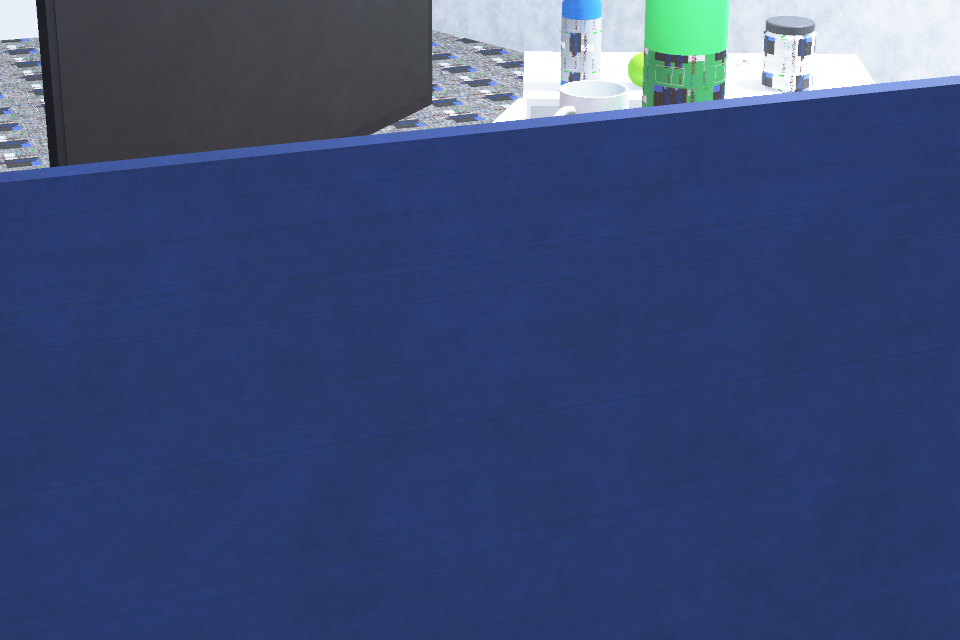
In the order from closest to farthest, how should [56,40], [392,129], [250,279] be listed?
[250,279], [56,40], [392,129]

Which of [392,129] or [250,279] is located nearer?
[250,279]

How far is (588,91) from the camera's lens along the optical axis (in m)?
2.149

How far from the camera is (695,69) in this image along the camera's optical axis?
6.510 ft

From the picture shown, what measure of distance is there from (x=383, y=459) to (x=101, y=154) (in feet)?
1.081

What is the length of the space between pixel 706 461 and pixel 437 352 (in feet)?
0.747

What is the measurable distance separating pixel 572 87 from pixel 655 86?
6.15 inches

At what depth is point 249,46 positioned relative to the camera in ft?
5.008

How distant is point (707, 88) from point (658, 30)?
80 mm

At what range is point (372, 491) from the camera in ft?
4.072

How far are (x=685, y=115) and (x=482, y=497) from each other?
28.6 centimetres

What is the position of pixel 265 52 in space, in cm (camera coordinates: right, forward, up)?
(-17.5, 154.9, 21.8)

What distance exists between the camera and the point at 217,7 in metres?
1.477

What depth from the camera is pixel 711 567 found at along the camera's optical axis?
1.364 meters

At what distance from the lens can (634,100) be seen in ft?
9.806

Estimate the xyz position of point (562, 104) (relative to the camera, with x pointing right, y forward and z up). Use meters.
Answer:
(0.091, 2.104, 0.238)

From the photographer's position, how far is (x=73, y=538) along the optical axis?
3.859 ft

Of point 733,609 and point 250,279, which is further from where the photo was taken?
point 733,609

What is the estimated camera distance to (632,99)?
298.9 cm

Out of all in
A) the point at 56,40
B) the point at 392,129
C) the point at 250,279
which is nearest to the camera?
the point at 250,279

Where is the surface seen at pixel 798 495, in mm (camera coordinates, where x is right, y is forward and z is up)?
(229, 1369, -126)

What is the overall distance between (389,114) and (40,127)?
3540 mm

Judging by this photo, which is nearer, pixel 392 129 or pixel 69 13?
pixel 69 13
